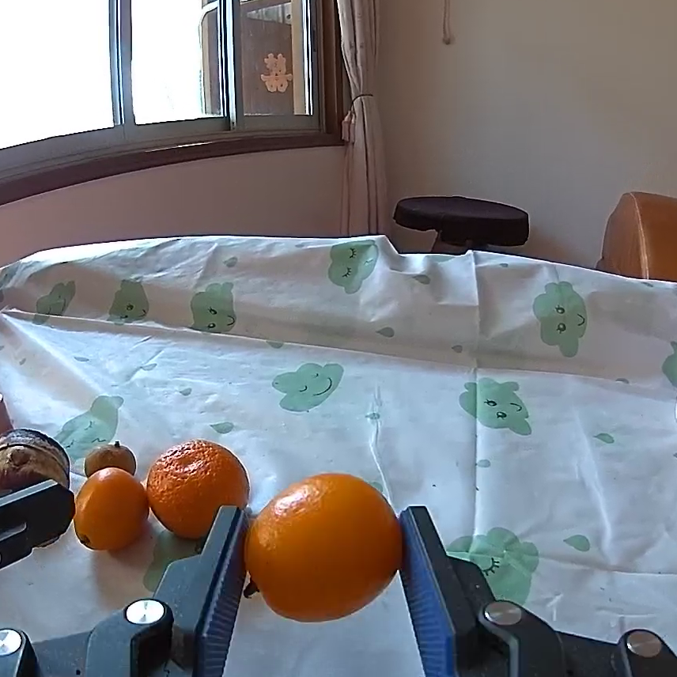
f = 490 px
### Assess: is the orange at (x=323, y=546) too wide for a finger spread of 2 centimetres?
Yes

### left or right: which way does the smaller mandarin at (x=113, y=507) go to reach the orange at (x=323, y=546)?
Right

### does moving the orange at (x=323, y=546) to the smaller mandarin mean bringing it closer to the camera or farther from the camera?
Farther

